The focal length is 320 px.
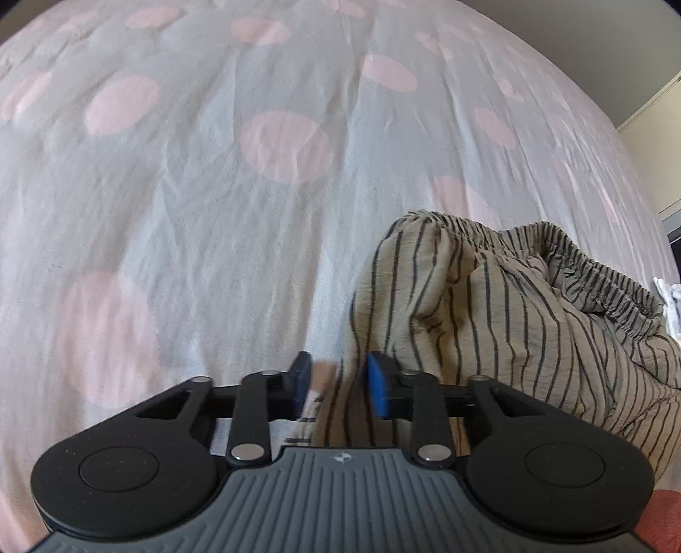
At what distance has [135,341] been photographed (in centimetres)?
13.3

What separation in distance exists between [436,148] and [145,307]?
0.263 meters

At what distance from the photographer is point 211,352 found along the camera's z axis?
5.67 inches

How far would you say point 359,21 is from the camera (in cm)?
32.9

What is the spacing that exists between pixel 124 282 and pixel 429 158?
248 millimetres

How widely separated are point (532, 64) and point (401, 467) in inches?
41.68

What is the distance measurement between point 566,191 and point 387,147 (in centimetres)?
29.9

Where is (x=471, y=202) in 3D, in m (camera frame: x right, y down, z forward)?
(0.110, -0.071, 0.254)

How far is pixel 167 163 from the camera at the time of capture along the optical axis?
16.9 centimetres

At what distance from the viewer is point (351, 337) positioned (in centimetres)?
14.8

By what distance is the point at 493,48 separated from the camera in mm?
524

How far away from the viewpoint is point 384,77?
0.932 ft

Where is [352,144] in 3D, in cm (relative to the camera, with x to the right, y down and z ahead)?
(0.6, -10.8, 22.9)

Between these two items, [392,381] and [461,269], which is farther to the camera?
[461,269]

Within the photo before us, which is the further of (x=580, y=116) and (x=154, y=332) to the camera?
(x=580, y=116)

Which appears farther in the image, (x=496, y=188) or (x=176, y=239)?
(x=496, y=188)

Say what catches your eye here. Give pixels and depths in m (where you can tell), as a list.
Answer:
- spotted bedspread (213, 213): 0.169 m
- elastic waistband (487, 235)

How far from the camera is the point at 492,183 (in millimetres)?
279
